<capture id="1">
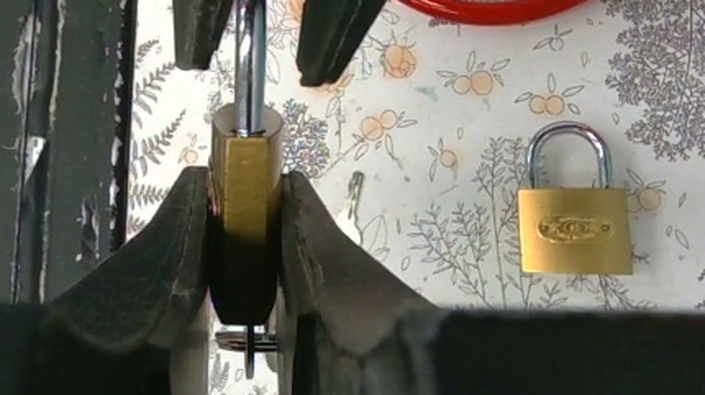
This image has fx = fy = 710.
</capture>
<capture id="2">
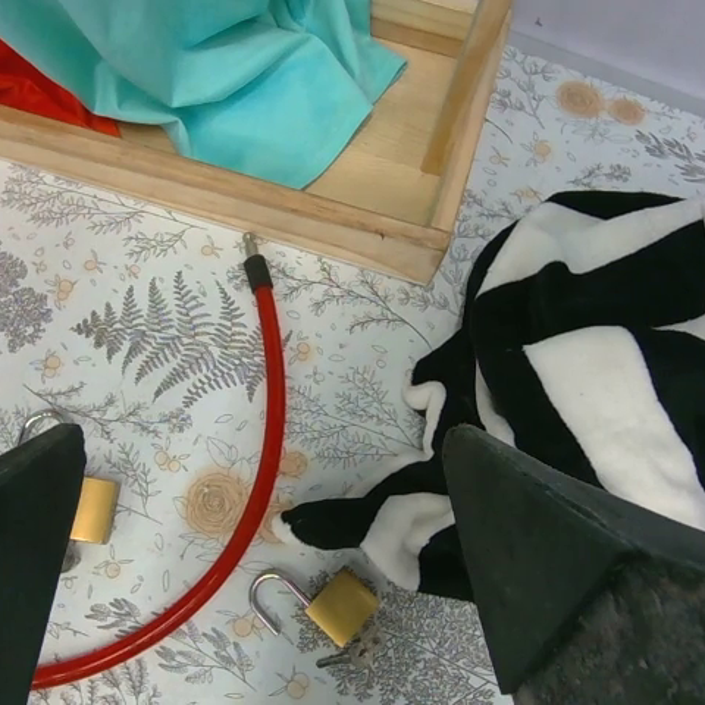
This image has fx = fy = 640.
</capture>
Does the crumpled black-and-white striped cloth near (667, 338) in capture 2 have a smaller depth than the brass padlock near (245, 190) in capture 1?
No
